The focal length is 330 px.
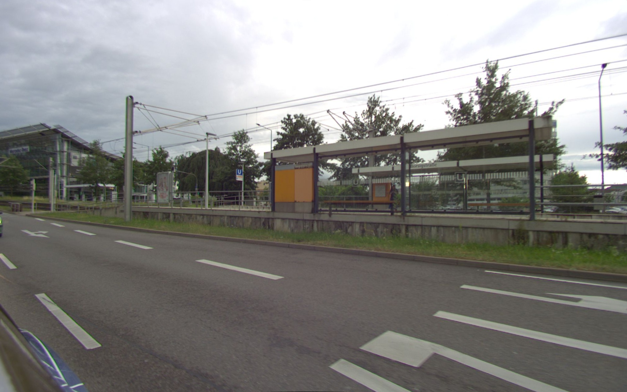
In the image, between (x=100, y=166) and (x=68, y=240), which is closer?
(x=68, y=240)

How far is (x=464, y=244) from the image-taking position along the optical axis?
9.34 metres

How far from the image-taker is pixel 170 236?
13935 mm

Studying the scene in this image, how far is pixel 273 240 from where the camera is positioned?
11.3m

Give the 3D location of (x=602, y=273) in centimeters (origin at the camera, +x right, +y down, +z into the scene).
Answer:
(545, 142, 604)

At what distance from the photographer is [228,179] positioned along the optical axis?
158 ft

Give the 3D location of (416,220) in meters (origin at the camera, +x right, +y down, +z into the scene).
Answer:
(3.50, 0.79, 10.55)

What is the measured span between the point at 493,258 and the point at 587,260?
1808 mm

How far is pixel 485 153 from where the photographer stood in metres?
30.9

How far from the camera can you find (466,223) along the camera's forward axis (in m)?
9.66

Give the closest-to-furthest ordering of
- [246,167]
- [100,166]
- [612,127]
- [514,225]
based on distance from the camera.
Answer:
[514,225] → [612,127] → [246,167] → [100,166]

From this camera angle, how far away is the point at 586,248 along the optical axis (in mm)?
7887

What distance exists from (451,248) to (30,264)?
10.7 metres

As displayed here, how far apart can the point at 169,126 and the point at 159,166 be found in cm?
4220

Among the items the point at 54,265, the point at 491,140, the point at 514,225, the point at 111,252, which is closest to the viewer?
the point at 54,265

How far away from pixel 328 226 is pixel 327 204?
0.87 metres

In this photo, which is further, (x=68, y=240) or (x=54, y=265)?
(x=68, y=240)

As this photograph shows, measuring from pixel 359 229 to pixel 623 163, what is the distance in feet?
84.2

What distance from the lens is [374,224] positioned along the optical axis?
37.4ft

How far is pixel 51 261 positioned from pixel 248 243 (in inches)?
213

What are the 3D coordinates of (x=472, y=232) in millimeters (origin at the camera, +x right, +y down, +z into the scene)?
(4815, 1070, 9607)

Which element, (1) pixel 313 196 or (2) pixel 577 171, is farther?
(2) pixel 577 171

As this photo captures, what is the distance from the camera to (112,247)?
10.6m
